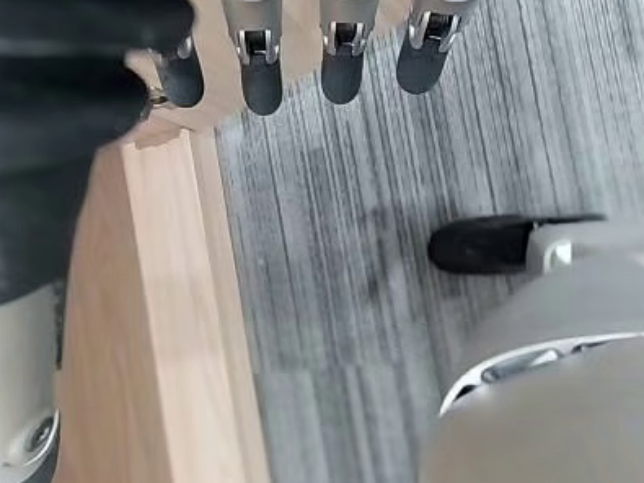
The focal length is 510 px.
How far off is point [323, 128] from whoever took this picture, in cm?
62.0cm
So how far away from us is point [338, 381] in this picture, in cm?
62.7cm
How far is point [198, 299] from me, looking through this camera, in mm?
590mm
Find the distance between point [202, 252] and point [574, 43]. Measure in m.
0.445m
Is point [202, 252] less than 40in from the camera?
yes
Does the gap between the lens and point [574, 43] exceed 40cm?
yes
